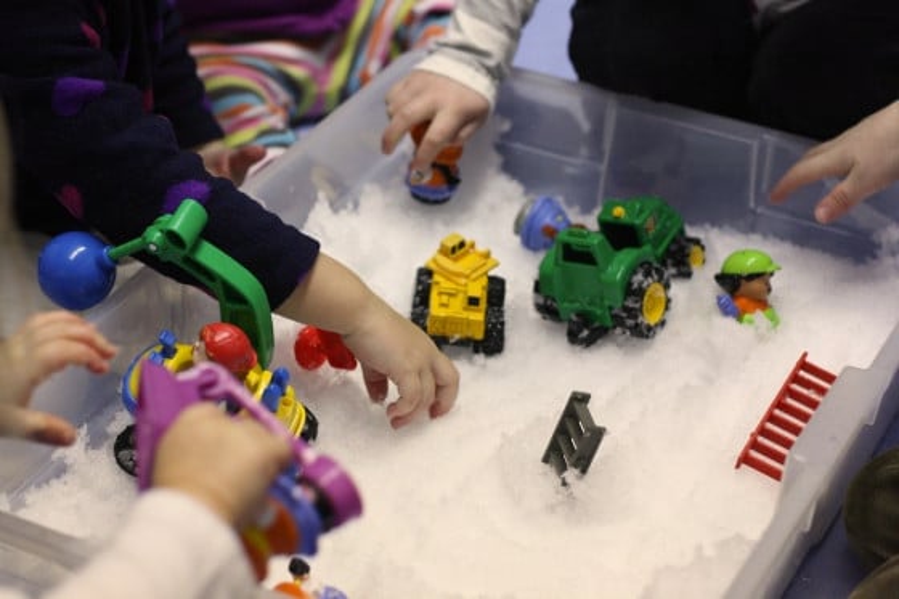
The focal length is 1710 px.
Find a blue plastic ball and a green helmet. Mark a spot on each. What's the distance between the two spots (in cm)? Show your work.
Blue plastic ball: at (76, 270), depth ≈ 100.1 cm
Green helmet: at (748, 264), depth ≈ 119.5 cm
Difference in the image plane ≈ 42.7 cm
Depth difference = 119.5 - 100.1 = 19.4 cm
Total distance = sqrt(difference in the image plane^2 + depth difference^2) = sqrt(42.7^2 + 19.4^2) = 46.9 cm
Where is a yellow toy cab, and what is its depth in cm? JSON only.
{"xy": [235, 362], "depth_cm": 101.0}
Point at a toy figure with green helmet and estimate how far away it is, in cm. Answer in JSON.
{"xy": [747, 286], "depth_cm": 120.0}
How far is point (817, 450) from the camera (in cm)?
102.0
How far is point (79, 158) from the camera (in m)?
1.034
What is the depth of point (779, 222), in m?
1.282
